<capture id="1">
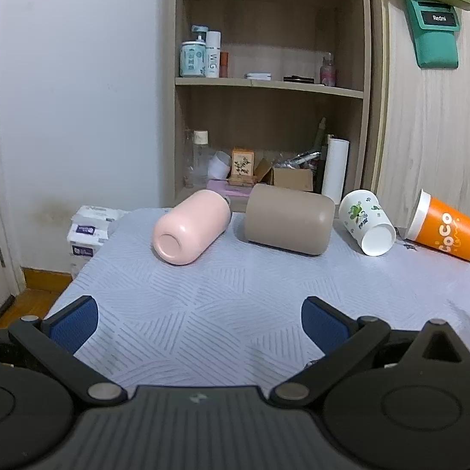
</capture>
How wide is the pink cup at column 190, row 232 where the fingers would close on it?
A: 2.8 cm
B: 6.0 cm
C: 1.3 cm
B: 6.0 cm

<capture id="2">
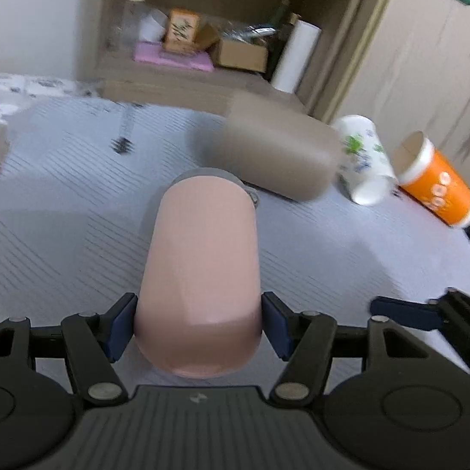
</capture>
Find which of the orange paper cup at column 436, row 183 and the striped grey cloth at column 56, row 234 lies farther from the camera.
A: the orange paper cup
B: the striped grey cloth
A: the orange paper cup

